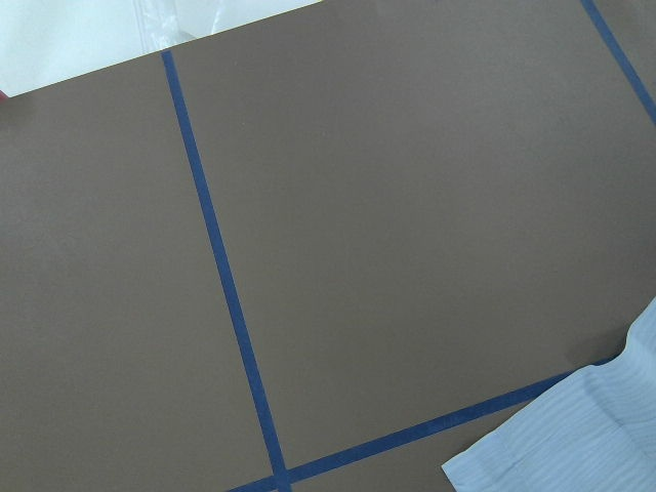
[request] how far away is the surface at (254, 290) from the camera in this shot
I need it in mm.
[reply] I'd say 394 millimeters.
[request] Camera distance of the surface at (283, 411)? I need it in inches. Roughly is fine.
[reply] 14 inches from the camera.
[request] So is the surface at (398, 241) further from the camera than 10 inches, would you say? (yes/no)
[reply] Yes.
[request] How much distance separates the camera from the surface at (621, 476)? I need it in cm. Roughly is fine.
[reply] It's about 34 centimeters away.
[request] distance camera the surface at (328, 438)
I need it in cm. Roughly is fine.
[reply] Around 36 centimeters.
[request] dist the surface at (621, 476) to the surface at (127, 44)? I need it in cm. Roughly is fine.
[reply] Roughly 65 centimeters.
